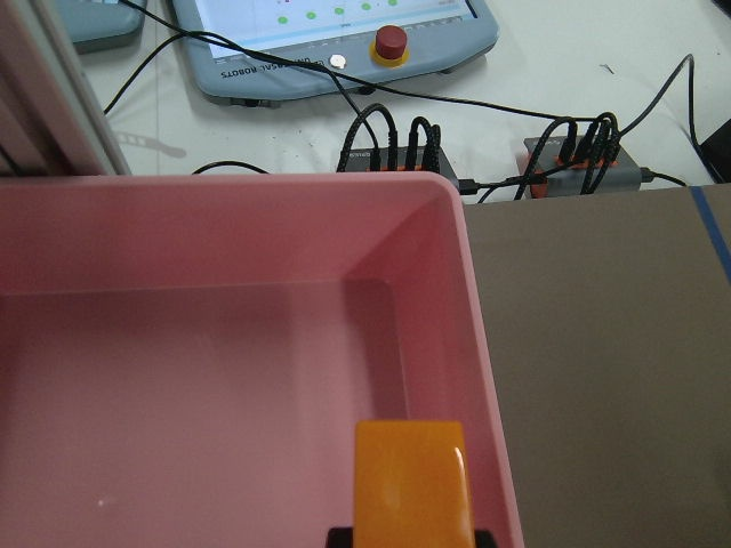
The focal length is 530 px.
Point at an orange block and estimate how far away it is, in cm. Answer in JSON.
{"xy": [412, 485], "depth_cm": 12.0}
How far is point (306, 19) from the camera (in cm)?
50.9
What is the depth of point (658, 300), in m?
0.342
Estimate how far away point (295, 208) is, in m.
0.237
